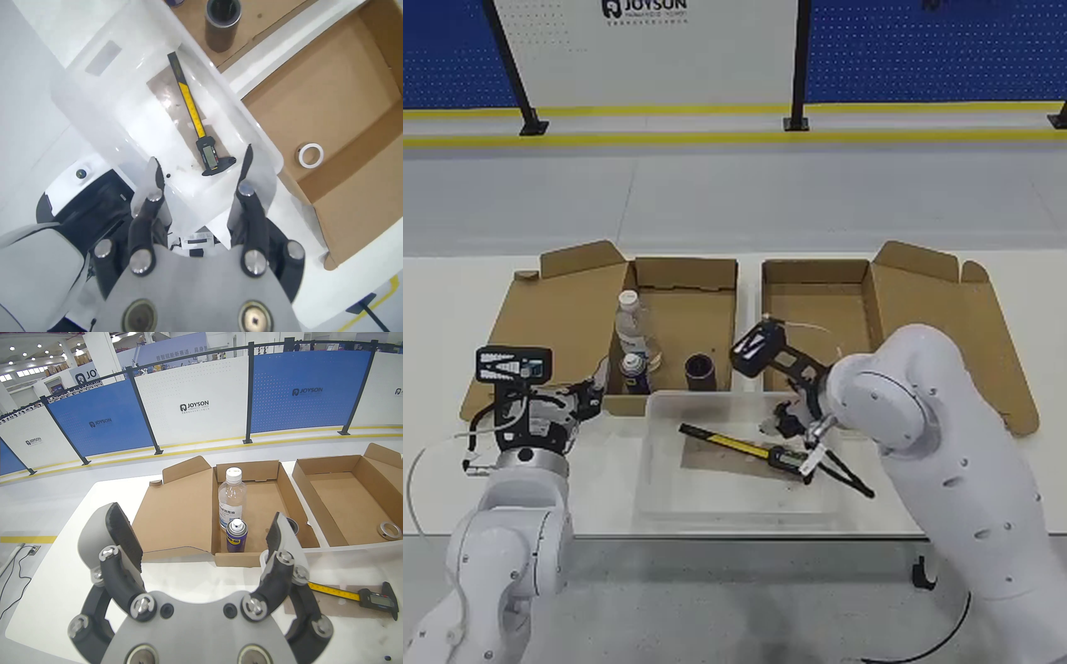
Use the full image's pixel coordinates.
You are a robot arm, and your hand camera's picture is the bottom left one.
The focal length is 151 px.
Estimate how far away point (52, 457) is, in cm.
277.9
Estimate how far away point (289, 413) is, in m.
2.06
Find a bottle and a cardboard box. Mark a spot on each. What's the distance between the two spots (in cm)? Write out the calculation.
Bottle: pixel (232, 502), depth ≈ 31.5 cm
Cardboard box: pixel (267, 495), depth ≈ 47.4 cm
Difference in the image plane ≈ 14.9 cm
Depth difference = 47.4 − 31.5 = 15.9 cm
Total distance = √(difference in the image plane² + depth difference²) = √(14.9² + 15.9²) = 21.8 cm
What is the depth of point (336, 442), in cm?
198.6
